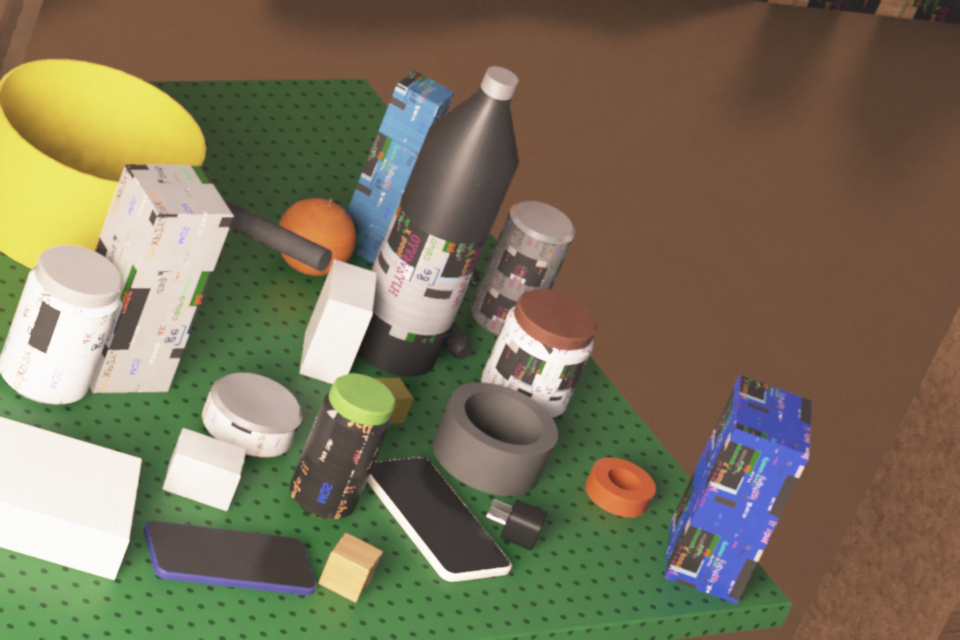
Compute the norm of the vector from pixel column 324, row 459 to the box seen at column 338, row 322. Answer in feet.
0.7 feet
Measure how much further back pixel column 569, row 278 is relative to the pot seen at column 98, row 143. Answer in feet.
6.3 feet
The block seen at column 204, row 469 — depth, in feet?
11.2 feet
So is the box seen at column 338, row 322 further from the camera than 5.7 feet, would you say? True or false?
true
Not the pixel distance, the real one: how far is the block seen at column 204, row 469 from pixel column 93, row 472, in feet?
0.4 feet
